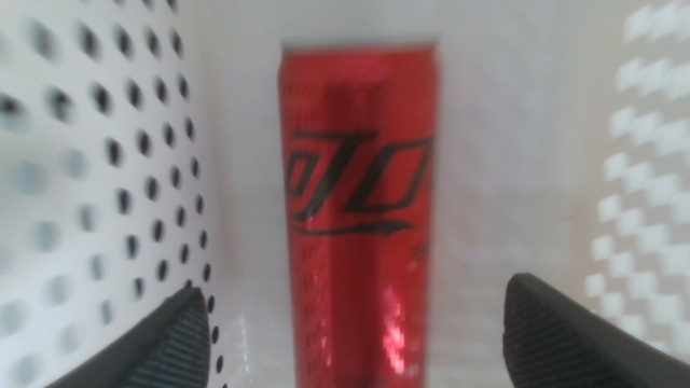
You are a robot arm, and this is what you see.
**Fingertips: closer than 16 centimeters to the red cola can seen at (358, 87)?
a: No
b: Yes**
b: Yes

